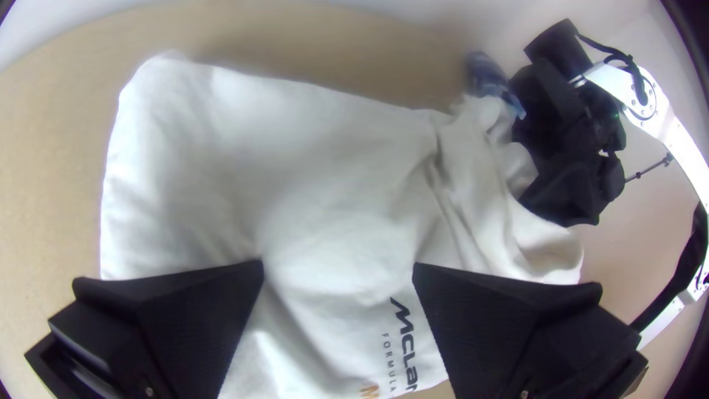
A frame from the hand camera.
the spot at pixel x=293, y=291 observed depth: 10.4 centimeters
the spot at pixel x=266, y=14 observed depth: 19.9 centimeters
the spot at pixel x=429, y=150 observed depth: 13.5 centimeters
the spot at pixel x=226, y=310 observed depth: 7.5 centimeters
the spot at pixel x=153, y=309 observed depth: 4.2 centimeters
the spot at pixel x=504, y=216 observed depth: 13.3 centimeters
